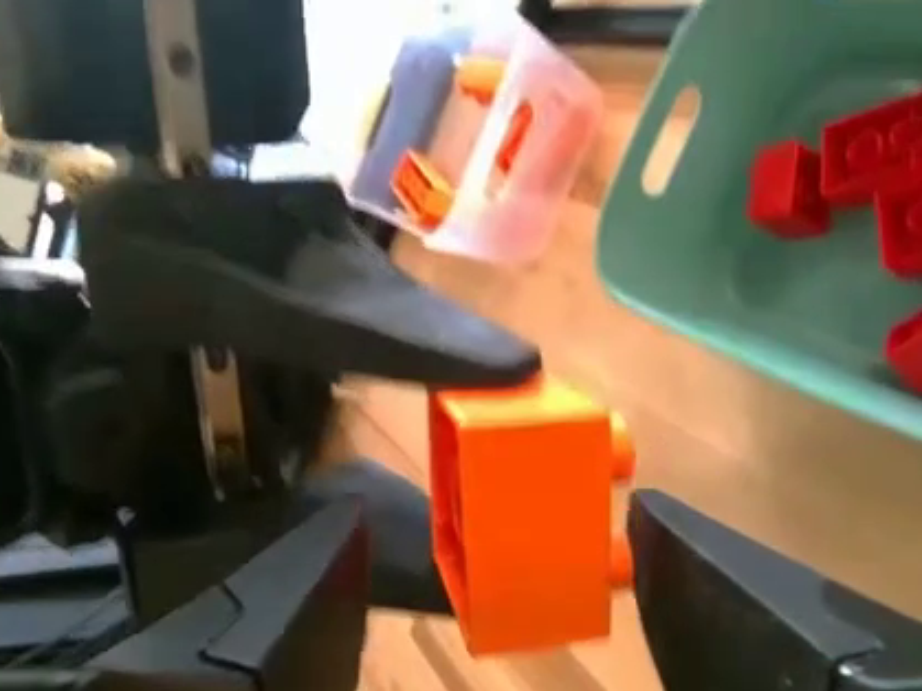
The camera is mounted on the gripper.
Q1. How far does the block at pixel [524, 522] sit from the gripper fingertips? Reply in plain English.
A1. The gap from the gripper tips to the block at pixel [524, 522] is around 4 mm.

